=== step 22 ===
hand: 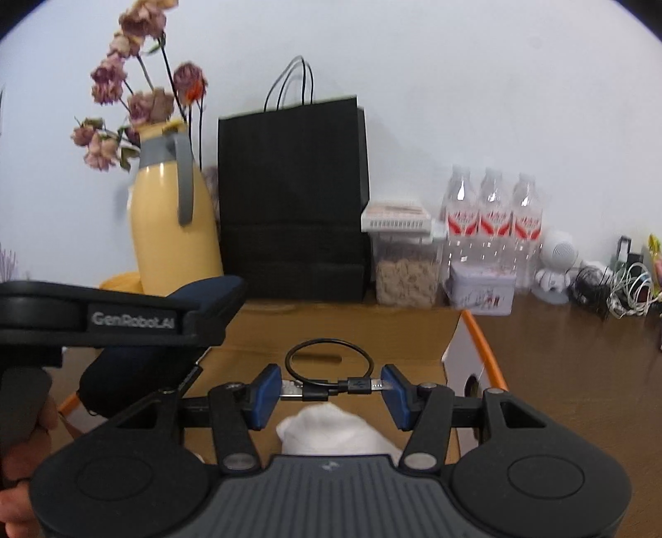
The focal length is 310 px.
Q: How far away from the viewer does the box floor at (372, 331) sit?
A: 0.330 m.
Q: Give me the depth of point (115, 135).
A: 0.422 m.
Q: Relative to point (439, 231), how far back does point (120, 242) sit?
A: 0.309 m.
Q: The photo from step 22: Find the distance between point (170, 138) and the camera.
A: 0.349 m.
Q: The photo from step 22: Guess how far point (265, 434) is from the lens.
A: 0.253 m.
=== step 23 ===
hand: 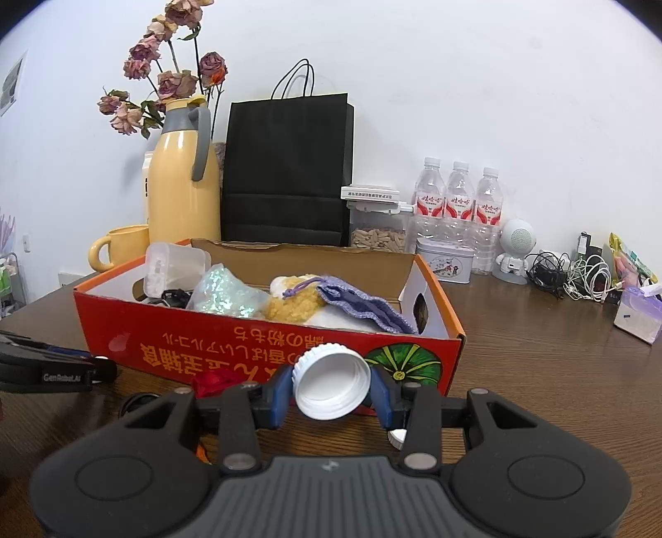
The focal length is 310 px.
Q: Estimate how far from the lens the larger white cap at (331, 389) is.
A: 0.136 m.
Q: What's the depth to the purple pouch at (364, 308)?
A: 0.221 m.
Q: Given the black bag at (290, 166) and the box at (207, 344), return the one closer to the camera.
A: The box.
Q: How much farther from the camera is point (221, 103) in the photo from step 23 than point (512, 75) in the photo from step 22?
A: 0.226 m.
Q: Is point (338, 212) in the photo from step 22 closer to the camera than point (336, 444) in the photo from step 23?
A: No.
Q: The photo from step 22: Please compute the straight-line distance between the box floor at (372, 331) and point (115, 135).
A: 0.590 m.
